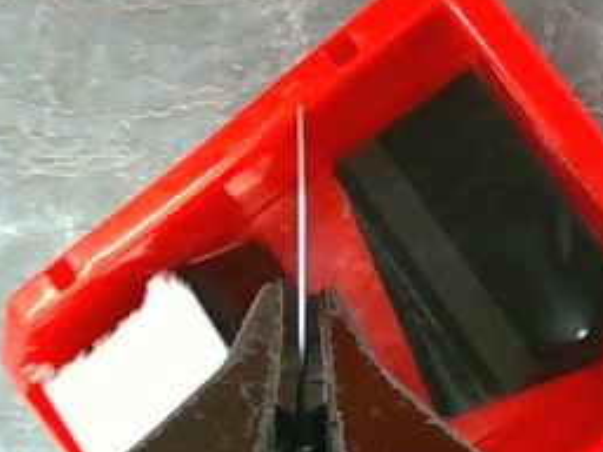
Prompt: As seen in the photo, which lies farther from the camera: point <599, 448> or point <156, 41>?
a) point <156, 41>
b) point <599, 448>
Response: a)

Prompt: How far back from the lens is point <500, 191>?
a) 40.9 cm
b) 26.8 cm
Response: b)

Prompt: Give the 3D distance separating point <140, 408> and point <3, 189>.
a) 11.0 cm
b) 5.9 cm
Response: a)

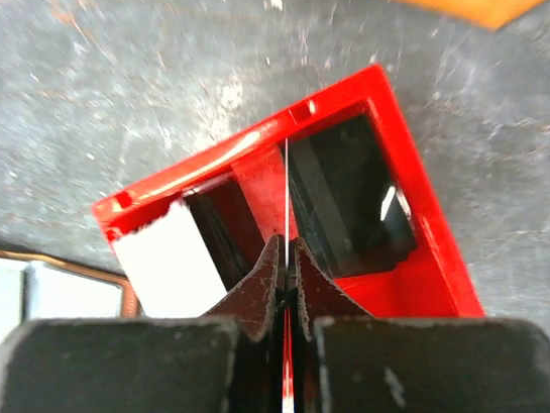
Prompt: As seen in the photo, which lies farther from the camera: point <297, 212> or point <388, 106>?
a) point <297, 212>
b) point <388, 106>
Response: a)

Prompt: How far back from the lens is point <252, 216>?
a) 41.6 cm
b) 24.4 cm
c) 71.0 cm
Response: b)

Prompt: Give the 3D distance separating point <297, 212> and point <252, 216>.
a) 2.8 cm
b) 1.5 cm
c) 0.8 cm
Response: a)

